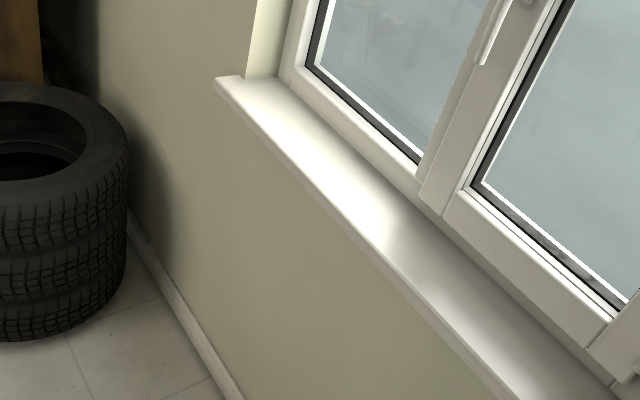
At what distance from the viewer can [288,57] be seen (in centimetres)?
124.5

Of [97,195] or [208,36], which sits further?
[97,195]

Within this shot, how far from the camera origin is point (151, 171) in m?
1.840

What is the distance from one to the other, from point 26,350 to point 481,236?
144.2 centimetres

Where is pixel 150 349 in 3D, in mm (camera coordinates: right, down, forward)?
(-535, 472, 1806)

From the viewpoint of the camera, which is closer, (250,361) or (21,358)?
(250,361)

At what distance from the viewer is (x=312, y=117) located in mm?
1196

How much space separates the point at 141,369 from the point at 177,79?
883 mm

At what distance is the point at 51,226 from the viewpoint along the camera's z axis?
1.466 meters

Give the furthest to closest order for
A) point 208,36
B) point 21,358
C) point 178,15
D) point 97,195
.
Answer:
point 21,358, point 97,195, point 178,15, point 208,36

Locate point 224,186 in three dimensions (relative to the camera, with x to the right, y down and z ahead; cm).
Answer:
(-24.1, -3.4, 144.6)

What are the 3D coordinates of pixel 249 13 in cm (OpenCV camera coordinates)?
(-14.4, -38.2, 117.3)

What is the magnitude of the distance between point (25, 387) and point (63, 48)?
4.466ft

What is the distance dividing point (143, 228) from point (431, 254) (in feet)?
4.457

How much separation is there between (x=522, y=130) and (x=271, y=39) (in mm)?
1857

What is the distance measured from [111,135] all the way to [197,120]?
0.340 meters

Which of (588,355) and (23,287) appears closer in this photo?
(588,355)

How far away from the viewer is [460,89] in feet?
2.948

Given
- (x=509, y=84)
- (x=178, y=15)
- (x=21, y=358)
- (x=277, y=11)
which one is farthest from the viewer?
(x=21, y=358)

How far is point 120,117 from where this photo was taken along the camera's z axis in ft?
6.431

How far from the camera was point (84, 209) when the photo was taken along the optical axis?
4.963 ft

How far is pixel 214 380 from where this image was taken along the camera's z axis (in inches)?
69.88

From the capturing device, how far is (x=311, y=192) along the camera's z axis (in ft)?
3.396
